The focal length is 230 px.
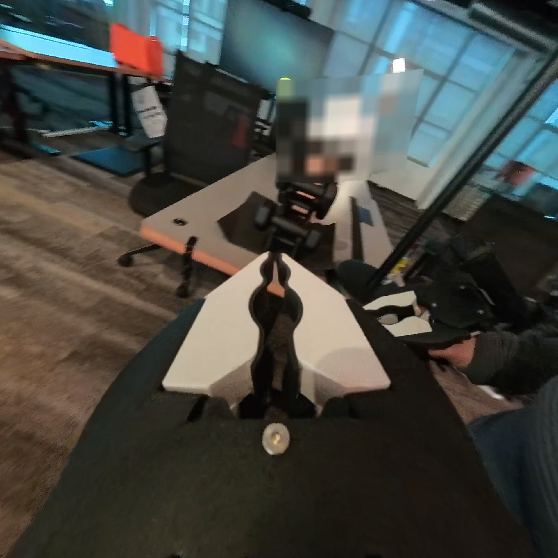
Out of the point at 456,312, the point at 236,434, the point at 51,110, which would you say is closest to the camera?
the point at 236,434

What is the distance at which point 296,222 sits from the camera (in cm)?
59.8

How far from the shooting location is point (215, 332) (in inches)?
3.16

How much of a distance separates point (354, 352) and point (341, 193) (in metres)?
1.47

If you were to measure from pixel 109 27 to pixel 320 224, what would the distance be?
6.61 meters

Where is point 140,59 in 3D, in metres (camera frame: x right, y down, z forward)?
(-1.441, -2.281, 2.435)

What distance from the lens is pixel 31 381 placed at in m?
0.82

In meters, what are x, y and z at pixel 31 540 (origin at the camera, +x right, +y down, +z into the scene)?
(-0.043, 0.046, 0.041)

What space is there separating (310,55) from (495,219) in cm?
386.2

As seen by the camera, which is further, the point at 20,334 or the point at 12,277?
the point at 12,277

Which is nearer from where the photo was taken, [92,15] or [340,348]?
[340,348]

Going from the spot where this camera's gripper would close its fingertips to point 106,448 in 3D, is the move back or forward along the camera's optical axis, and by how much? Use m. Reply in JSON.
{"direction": "back", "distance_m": 0.101}

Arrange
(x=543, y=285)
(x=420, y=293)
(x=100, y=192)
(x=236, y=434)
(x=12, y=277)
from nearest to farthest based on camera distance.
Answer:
1. (x=236, y=434)
2. (x=420, y=293)
3. (x=12, y=277)
4. (x=543, y=285)
5. (x=100, y=192)

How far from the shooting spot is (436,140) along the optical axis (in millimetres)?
4908

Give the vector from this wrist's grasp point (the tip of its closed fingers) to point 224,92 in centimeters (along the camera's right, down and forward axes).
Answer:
(-28.0, -94.0, 104.5)

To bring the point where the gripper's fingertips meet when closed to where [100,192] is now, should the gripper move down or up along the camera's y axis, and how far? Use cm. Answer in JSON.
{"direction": "up", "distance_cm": 64.8}

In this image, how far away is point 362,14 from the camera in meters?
4.15

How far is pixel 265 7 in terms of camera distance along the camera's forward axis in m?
3.35

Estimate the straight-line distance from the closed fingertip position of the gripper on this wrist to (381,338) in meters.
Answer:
0.09

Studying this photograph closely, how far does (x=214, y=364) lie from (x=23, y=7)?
6.82 meters

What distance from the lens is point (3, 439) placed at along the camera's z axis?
0.70m

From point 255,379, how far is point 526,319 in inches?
12.83

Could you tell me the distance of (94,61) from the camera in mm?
1991

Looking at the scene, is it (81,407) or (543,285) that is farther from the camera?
(543,285)

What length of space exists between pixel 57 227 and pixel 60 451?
4.149ft

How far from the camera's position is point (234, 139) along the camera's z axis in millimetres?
1285

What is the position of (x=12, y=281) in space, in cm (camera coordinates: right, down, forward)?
(-121.7, 1.0, 106.9)
